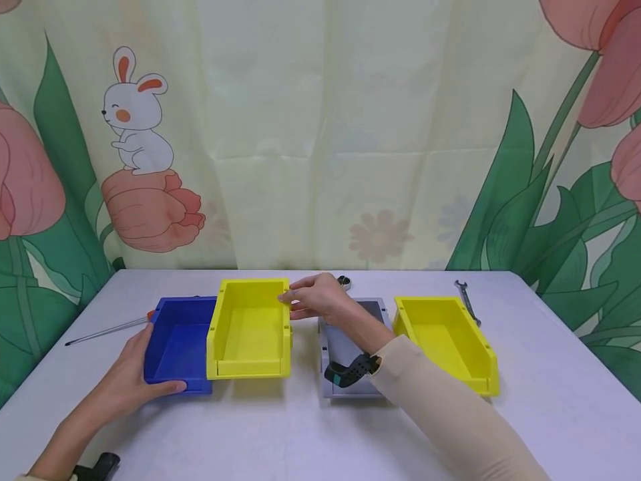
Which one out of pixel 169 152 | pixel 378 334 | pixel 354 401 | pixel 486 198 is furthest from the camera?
pixel 486 198

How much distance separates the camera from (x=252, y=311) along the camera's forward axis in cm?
58.8

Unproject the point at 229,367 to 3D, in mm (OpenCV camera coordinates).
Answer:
(-134, 206, 448)

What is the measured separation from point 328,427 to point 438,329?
0.969 ft

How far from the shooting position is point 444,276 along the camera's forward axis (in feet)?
2.604

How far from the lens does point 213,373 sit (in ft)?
1.464

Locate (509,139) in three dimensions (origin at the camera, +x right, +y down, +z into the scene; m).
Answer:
(0.362, -0.215, 0.632)

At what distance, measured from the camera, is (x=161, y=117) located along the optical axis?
58.0 centimetres

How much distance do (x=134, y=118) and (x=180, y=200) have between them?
0.199 metres

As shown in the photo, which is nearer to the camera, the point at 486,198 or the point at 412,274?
the point at 486,198

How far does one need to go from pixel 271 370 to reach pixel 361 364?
138 millimetres

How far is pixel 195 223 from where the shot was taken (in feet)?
2.397

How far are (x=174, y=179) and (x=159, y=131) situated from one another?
0.362ft

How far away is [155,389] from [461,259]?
71.4 centimetres

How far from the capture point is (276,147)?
613 mm

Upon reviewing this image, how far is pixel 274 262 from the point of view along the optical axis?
0.776 m

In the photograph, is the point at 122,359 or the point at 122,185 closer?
the point at 122,359

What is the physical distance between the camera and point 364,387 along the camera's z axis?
1.496 feet

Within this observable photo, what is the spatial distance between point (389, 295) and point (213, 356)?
417 millimetres

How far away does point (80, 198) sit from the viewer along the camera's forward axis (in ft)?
2.150

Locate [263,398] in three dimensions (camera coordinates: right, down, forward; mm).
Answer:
(-93, 283, 498)

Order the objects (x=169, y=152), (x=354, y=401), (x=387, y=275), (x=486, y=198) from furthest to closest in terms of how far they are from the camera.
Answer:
(x=387, y=275) → (x=486, y=198) → (x=169, y=152) → (x=354, y=401)
